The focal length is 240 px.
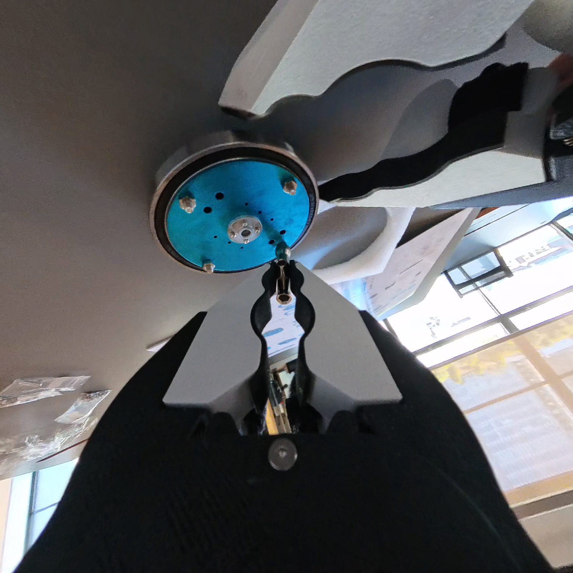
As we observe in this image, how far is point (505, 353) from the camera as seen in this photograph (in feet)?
9.371

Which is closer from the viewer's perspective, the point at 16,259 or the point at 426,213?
the point at 16,259

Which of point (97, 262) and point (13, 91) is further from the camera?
point (97, 262)

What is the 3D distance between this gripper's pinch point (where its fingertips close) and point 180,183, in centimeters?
7.3

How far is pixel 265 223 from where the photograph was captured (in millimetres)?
143

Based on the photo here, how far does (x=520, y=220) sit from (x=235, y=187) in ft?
7.180

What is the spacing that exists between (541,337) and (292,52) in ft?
13.323

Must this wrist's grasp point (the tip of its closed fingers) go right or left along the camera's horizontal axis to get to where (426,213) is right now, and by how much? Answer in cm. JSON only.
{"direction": "right", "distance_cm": 14.4}

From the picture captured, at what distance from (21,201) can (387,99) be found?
188mm

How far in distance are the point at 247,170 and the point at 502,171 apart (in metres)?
0.100

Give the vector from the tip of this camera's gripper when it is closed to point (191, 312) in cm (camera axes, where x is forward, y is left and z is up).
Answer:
(9.7, 9.8, -4.1)

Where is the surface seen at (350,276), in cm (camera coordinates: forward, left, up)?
(25.2, -6.7, 1.1)

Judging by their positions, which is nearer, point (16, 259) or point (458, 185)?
point (458, 185)

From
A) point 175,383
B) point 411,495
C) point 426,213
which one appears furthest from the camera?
point 426,213

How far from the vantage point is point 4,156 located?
95 millimetres

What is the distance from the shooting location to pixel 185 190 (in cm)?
11.1

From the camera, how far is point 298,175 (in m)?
0.122

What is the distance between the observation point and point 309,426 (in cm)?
57.4

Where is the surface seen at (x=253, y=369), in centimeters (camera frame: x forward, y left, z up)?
(7.3, 1.0, -2.5)

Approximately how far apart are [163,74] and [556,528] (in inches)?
166.08

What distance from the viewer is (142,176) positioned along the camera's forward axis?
4.72 inches

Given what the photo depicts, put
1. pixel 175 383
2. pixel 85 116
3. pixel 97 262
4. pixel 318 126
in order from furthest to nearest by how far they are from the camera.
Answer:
pixel 97 262, pixel 318 126, pixel 85 116, pixel 175 383

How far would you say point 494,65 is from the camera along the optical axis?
0.304ft

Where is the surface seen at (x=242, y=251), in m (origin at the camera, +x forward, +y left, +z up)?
(0.156, 0.029, 0.023)

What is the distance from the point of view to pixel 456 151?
0.089 meters

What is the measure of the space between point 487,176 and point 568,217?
15.723 feet

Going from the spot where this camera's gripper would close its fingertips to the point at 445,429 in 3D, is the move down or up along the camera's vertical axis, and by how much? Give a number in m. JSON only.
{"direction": "down", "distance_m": 0.048}
